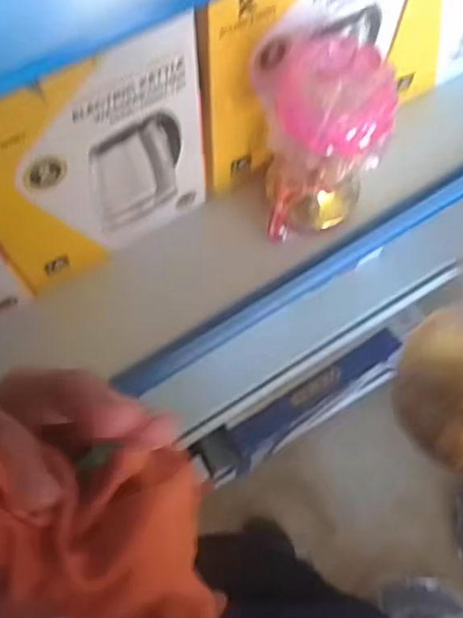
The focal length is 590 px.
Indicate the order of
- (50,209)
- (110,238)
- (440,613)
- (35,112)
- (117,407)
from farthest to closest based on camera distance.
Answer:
(440,613) → (110,238) → (50,209) → (35,112) → (117,407)

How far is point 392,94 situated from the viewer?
1.458ft

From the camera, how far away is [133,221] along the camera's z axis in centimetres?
54.6

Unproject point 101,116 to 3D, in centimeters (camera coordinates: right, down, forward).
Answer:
(-9.3, -13.8, 41.2)

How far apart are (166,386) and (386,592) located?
0.80 m

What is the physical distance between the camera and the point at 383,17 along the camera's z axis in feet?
1.65

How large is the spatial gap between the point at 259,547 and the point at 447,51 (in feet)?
1.69

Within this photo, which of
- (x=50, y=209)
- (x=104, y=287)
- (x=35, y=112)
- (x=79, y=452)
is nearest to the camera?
(x=79, y=452)

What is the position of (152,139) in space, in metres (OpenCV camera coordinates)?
(-0.064, -0.137, 0.467)

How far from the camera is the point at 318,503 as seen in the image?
1.47 metres

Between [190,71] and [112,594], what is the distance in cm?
36.1

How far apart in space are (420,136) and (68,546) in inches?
33.81

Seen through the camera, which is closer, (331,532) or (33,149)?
(33,149)

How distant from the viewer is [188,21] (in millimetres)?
387

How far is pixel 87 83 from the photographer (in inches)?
15.04

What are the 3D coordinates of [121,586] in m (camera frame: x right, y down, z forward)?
(-0.033, 0.083, 0.178)

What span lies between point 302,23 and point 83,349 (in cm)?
53.5

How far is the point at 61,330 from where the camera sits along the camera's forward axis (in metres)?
0.80

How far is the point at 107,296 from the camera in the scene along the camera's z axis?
33.28 inches

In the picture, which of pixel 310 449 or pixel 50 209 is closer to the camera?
pixel 50 209

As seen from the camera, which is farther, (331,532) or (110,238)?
(331,532)

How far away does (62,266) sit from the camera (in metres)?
0.54

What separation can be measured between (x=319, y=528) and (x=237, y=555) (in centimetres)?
103.8
